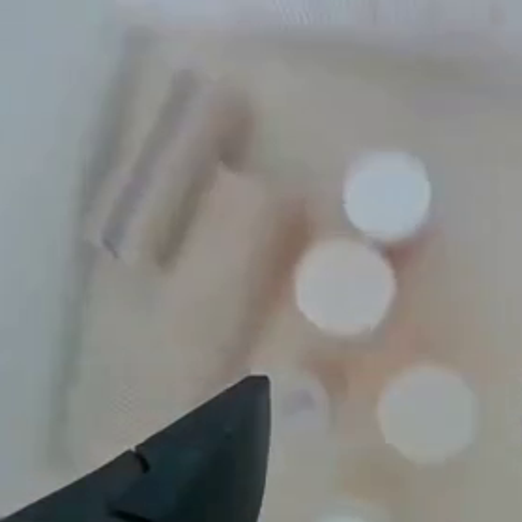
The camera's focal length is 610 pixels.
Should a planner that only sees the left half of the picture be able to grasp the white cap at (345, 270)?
no
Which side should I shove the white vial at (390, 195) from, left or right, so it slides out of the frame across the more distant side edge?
right
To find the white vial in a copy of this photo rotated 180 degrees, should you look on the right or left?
left
